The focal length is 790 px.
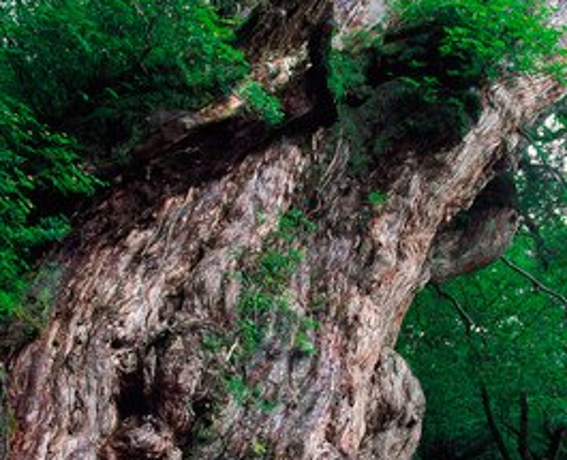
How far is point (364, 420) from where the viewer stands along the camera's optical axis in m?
5.93

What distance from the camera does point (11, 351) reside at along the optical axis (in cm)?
437

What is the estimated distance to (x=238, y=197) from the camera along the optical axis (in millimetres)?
5750

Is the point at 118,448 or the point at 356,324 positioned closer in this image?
the point at 118,448

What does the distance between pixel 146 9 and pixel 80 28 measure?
0.37m

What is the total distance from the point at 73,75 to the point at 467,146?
11.7 feet

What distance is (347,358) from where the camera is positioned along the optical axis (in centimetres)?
571

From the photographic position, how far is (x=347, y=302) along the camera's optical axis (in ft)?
19.6

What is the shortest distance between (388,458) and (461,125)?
9.49 feet

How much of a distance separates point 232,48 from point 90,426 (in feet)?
7.80

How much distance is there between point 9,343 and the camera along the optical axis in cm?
437

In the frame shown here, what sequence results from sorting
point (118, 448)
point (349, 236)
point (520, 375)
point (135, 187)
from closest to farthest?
point (118, 448)
point (135, 187)
point (349, 236)
point (520, 375)

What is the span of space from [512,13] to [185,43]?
2.78 meters

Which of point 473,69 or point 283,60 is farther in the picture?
point 473,69

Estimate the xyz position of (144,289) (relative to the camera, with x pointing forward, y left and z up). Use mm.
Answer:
(4973, 839, -379)

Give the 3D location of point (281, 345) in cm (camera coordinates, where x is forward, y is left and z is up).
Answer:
(532, 1, -79)

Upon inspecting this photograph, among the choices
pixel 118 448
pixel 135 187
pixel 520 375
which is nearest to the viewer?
pixel 118 448

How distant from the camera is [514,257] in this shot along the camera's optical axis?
1215cm

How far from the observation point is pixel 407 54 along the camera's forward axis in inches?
262

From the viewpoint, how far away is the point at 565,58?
696 cm

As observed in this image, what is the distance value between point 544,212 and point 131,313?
8243 mm

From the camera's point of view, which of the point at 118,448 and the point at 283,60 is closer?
the point at 118,448

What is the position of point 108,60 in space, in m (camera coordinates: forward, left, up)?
(4.77, 0.98, 0.95)
